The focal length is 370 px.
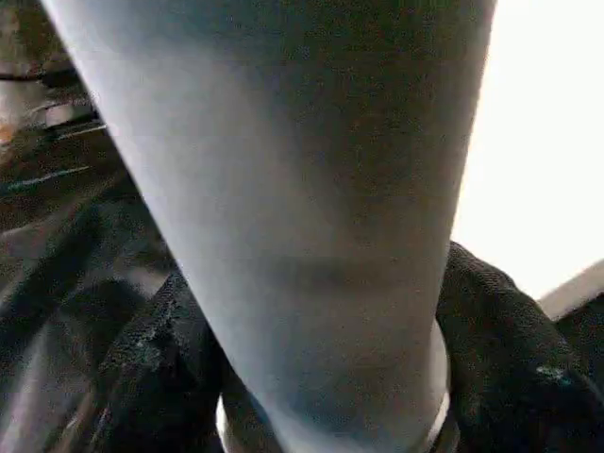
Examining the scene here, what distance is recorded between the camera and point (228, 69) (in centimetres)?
3.6

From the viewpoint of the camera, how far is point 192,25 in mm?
34

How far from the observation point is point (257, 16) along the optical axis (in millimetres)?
34

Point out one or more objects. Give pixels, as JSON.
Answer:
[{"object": "tube", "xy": [311, 189]}]

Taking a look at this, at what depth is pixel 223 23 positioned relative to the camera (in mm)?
34

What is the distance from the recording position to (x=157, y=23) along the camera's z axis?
35mm

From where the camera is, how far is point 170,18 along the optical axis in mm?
34
